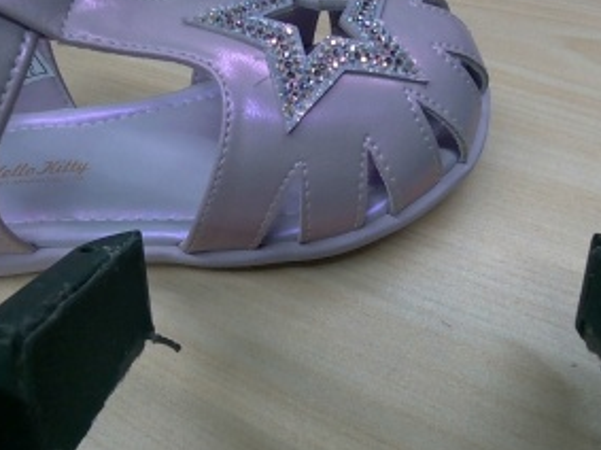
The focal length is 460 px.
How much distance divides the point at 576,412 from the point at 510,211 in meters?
0.053

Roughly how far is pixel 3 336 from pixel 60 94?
0.106 m

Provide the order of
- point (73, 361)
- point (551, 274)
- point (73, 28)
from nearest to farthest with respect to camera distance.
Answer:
point (73, 361) → point (73, 28) → point (551, 274)

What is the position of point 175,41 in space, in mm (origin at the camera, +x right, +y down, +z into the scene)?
(-26, -38, 96)

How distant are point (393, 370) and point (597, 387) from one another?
45 mm

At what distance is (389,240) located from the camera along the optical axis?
0.411ft

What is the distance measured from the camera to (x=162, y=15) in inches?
3.91

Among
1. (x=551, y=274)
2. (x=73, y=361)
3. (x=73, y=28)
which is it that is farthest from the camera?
(x=551, y=274)

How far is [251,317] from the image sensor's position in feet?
0.385

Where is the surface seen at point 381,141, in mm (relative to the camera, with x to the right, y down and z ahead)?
(18, -18, 100)

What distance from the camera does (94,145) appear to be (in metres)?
0.135

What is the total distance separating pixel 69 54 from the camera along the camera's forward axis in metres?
0.185

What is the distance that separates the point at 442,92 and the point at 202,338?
82mm

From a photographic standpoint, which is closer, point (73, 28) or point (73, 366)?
point (73, 366)

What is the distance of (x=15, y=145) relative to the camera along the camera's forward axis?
0.136 metres

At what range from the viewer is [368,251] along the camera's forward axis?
124 mm

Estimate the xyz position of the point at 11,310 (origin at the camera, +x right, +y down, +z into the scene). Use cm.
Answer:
(-3.8, 1.1, 6.2)

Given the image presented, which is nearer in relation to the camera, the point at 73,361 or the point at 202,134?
the point at 73,361

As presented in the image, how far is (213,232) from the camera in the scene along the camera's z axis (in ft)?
0.351

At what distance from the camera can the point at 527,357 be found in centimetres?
10.5

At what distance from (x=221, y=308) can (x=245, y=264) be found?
1.3 cm

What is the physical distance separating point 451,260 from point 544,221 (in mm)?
29
